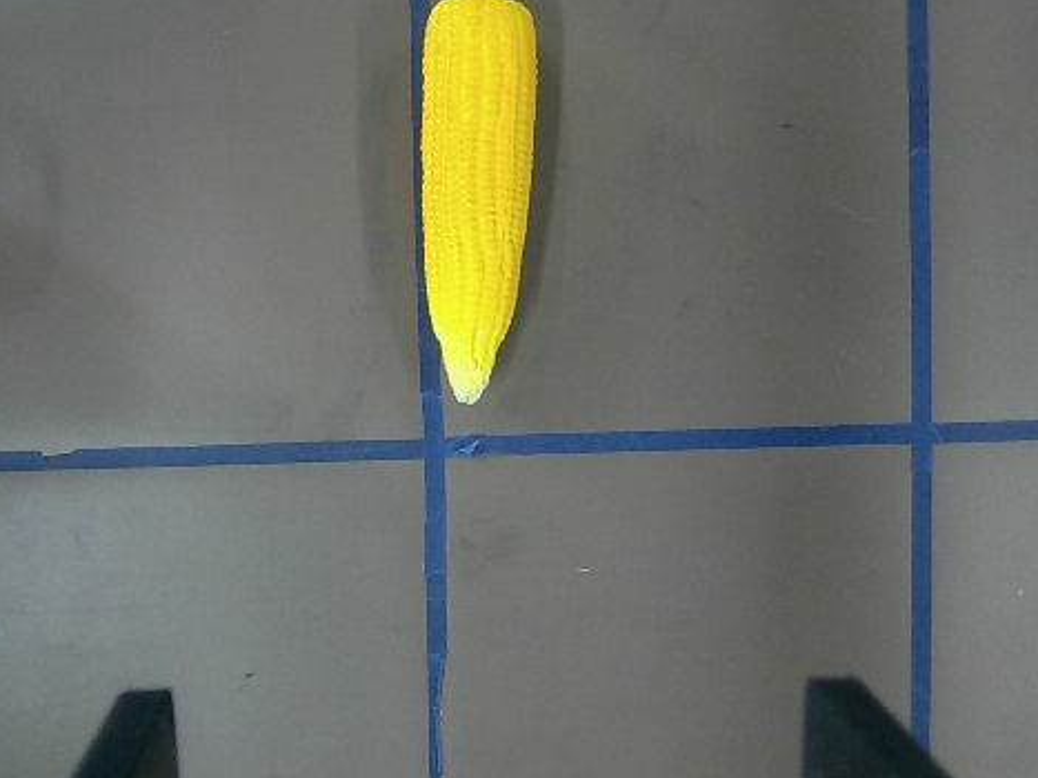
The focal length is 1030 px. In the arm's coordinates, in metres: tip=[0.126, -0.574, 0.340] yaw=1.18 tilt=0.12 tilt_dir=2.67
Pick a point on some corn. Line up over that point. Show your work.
Corn: at (481, 212)
Spot straight below the gripper: (433, 465)
Gap right in the picture ~ 0.022 m
Gap up in the picture ~ 0.115 m
Picture right, in the arm's axes = (cos(yaw), sin(yaw)) = (cos(1.18), sin(1.18)) = (0.381, 0.925)
Picture up, in the arm's axes = (-sin(yaw), cos(yaw)) = (-0.925, 0.381)
Move = gap right * picture right + gap up * picture up = 0.022 * (0.381, 0.925) + 0.115 * (-0.925, 0.381) = (-0.098, 0.064) m
Goal = tip + move = (0.126, -0.574) + (-0.098, 0.064) = (0.028, -0.510) m
Length of the move = sqrt((-0.098)**2 + 0.064**2) = 0.117 m
Lined up before moving (within 0.02 m)? 0.117 >= 0.02, so no
